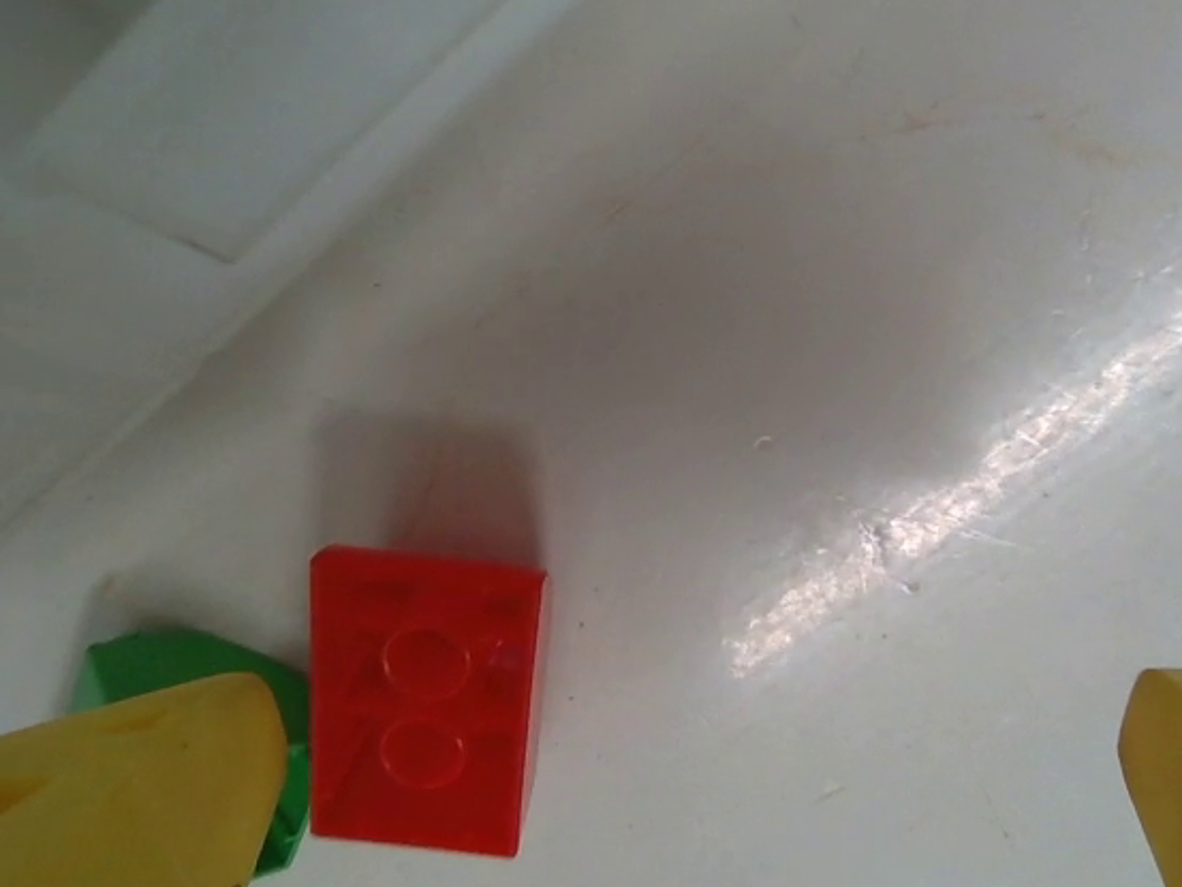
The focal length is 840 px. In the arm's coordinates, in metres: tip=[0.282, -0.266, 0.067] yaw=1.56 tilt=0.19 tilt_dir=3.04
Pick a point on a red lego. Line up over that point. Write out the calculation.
Red lego: pixel (422, 702)
Where the gripper would land: (693, 544)
Error right in the image ≈ -0.040 m
Error up in the image ≈ -0.013 m
Image right, in the arm's axes = (cos(yaw), sin(yaw)) = (cos(1.56), sin(1.56)) = (0.011, 1.000)
Image up, in the arm's axes = (-sin(yaw), cos(yaw)) = (-1.000, 0.011)
Move = error right × image right + error up × image up = -0.040 × (0.011, 1.000) + (-0.013) × (-1.000, 0.011) = (0.013, -0.040) m
Goal = tip + move = (0.282, -0.266) + (0.013, -0.040) = (0.295, -0.306) m
Distance to move = √(0.013² + (-0.040)²) = 0.042 m
Already lined up (within 0.02 m)? 0.042 ≥ 0.02, so no
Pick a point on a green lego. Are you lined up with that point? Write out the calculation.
Green lego: pixel (135, 670)
Where the gripper would land: (693, 544)
Error right in the image ≈ -0.089 m
Error up in the image ≈ -0.014 m
Image right, in the arm's axes = (cos(yaw), sin(yaw)) = (cos(1.56), sin(1.56)) = (0.011, 1.000)
Image up, in the arm's axes = (-sin(yaw), cos(yaw)) = (-1.000, 0.011)
Move = error right × image right + error up × image up = -0.089 × (0.011, 1.000) + (-0.014) × (-1.000, 0.011) = (0.013, -0.089) m
Goal = tip + move = (0.282, -0.266) + (0.013, -0.089) = (0.295, -0.355) m
Distance to move = √(0.013² + (-0.089)²) = 0.090 m
Lined up (within 0.02 m)? 0.090 ≥ 0.02, so no
